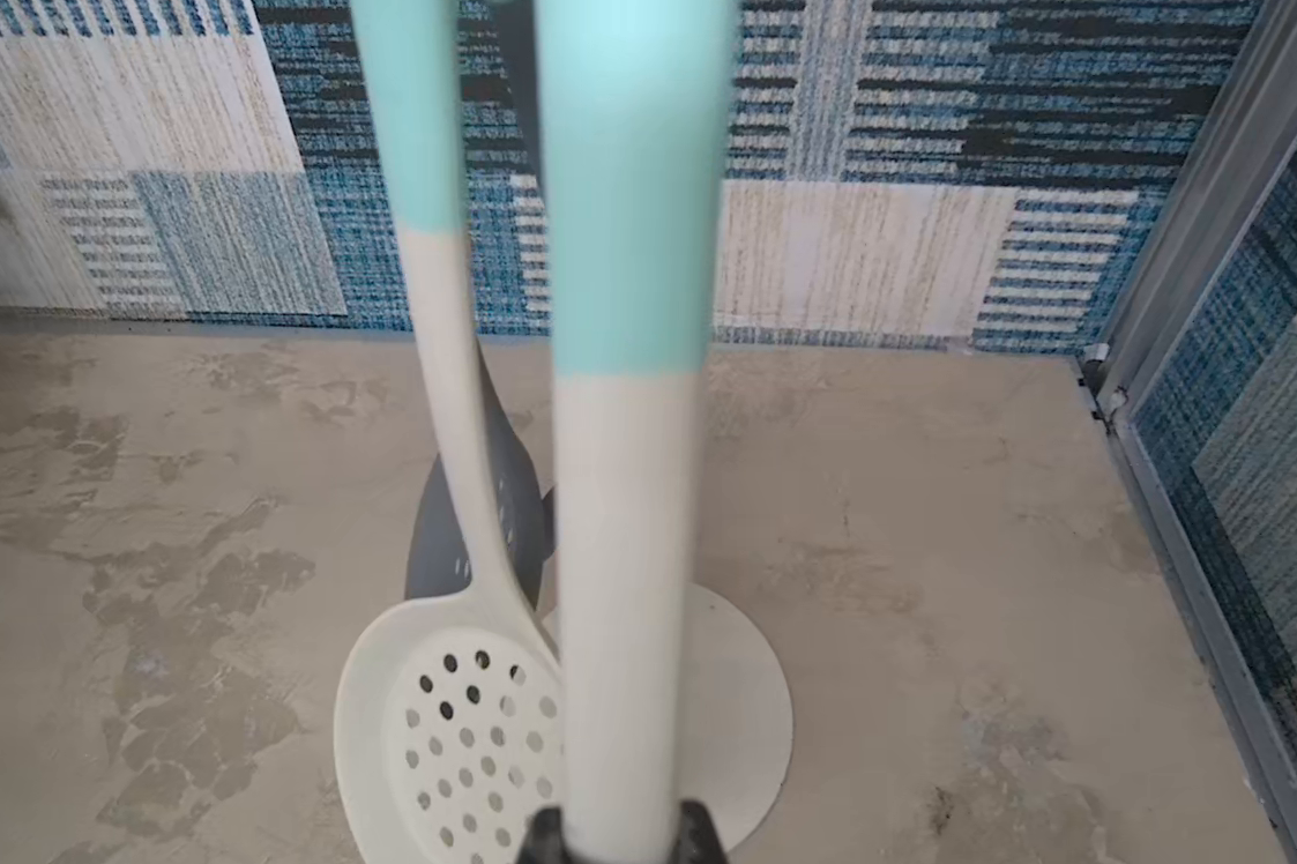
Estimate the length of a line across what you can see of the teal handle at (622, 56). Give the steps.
True size ≈ 1.6 cm
Edge pixels: (539, 56), (736, 56)
Apparent size = 736 - 539 = 197 px
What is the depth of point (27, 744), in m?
0.385
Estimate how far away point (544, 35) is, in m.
0.064
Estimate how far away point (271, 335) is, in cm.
58.1
